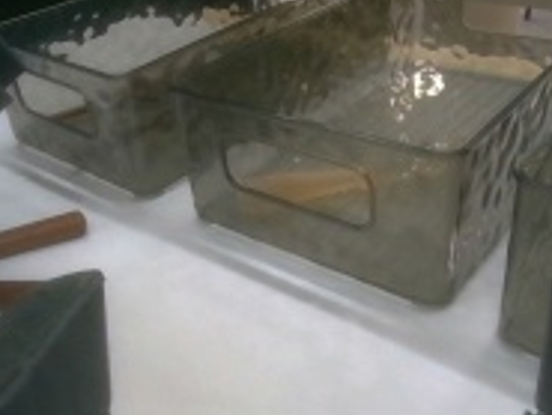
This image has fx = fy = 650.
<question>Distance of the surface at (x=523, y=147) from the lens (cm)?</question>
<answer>30.1 cm.</answer>
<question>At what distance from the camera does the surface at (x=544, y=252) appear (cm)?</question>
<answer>23.0 cm.</answer>
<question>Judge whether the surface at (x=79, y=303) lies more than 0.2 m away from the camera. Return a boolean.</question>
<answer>False</answer>
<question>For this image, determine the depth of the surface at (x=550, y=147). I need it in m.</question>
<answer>0.246 m.</answer>
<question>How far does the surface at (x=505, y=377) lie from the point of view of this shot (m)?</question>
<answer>0.246 m.</answer>
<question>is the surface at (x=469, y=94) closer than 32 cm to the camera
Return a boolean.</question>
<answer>False</answer>
